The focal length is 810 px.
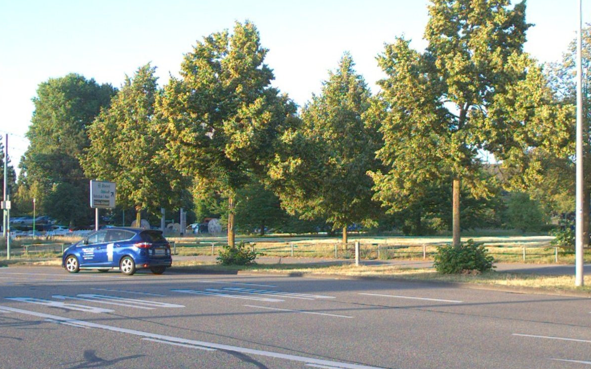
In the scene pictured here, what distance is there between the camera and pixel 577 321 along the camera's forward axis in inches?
568

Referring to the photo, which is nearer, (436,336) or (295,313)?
(436,336)

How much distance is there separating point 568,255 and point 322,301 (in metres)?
18.3

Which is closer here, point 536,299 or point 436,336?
point 436,336

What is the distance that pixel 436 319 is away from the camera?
14312mm

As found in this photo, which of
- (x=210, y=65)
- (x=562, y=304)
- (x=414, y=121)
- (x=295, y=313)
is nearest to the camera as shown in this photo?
(x=295, y=313)

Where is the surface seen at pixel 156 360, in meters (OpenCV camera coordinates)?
(-1.61, 1.94, 9.29)

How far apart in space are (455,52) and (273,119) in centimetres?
833

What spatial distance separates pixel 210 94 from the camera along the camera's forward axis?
3137 cm

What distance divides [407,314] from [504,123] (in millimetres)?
11270

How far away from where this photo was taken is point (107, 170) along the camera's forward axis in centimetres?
4387

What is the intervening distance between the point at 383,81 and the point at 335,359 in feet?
54.0

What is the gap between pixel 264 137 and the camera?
3194 cm

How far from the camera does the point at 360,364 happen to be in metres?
9.32

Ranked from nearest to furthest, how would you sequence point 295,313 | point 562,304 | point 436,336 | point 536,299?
point 436,336 < point 295,313 < point 562,304 < point 536,299

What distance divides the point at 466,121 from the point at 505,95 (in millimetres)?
1627

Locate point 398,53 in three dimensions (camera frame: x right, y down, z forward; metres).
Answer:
(3.13, -3.78, 24.86)

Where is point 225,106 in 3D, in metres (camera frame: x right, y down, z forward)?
(-2.96, -3.15, 34.23)

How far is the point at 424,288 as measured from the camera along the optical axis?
22212mm

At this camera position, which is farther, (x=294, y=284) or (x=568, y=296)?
(x=294, y=284)

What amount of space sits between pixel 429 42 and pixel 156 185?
75.1 ft

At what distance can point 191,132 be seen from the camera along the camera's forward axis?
30213mm

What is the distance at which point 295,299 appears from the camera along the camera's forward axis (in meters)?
18.1
